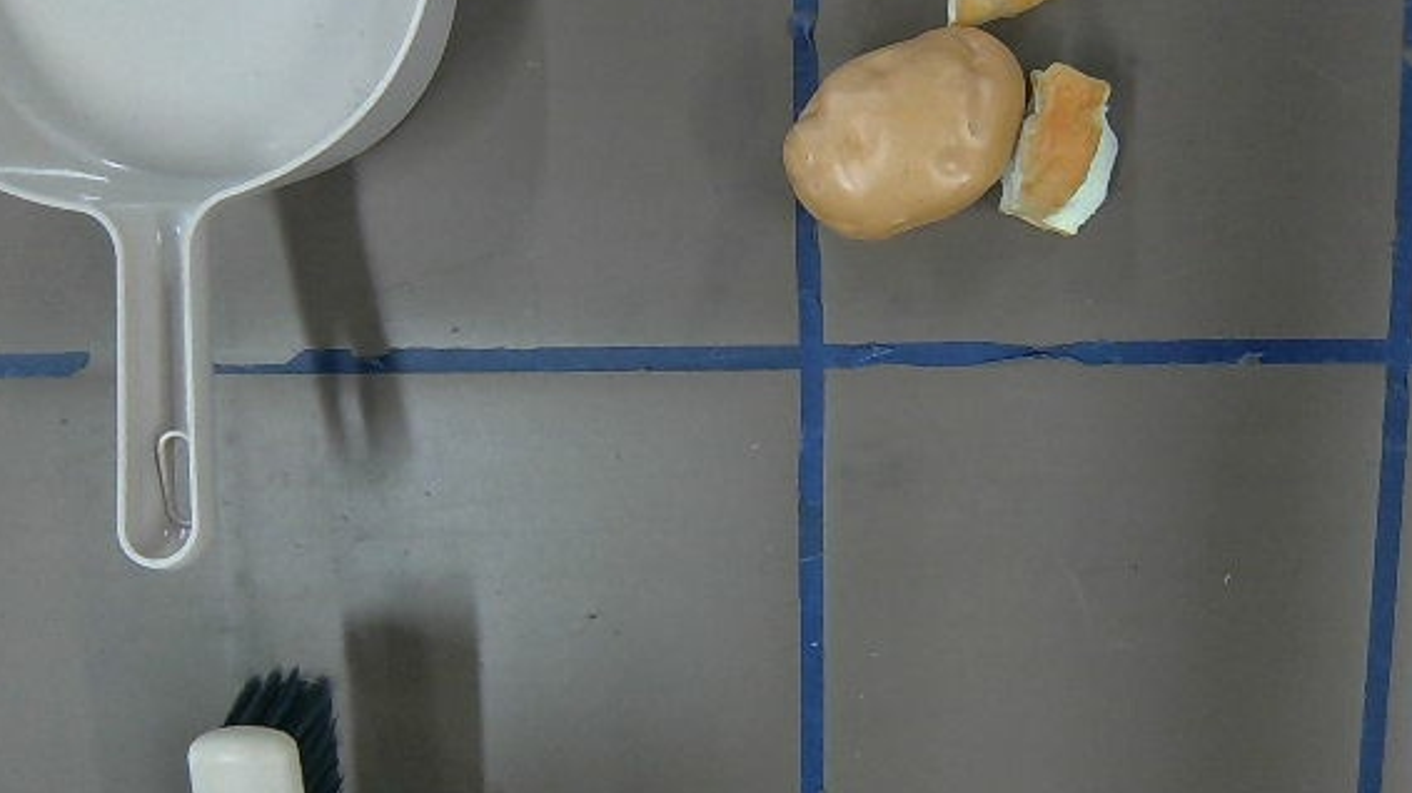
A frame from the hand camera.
### What's the physical length of the dustpan handle at <165, 362>? (Unit: mm)
Approx. 128 millimetres

### To grasp the dustpan handle at <165, 362>, what opening width is needed? (Unit: mm)
Approx. 30 millimetres

### For this image, determine the depth of the dustpan handle at <165, 362>. (Unit: mm)
Approx. 406 millimetres

### How far do you reckon the dustpan handle at <165, 362> is from the cream dustpan at <220, 13>? (Unit: mm)
Approx. 155 millimetres

### Can you tell how far the cream dustpan at <220, 13> is from the camera? (Unit: mm)
Approx. 463 millimetres

